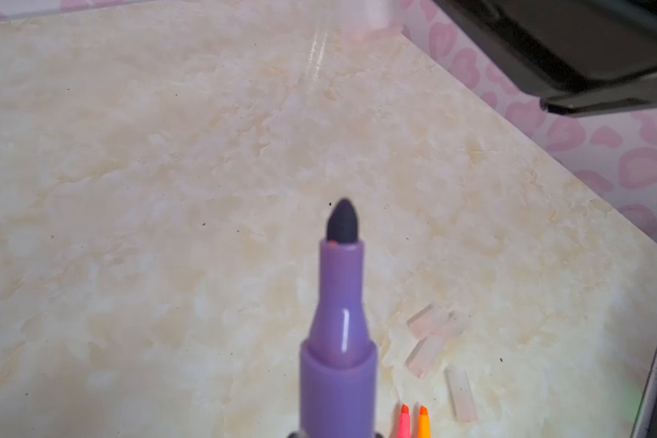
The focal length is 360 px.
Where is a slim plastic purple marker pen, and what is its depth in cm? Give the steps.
Location: (337, 352)
Endpoints: (300, 384), (375, 386)
Size in pixels = √((375 - 300)² + (386 - 384)²) = 75 px
Real size ≈ 1.4 cm
Depth = focal length · real size / size in pixels = 360 · 1.4 / 75 = 6.7 cm
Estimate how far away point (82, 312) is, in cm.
25.9
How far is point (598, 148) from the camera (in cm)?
54.7
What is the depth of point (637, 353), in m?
0.38
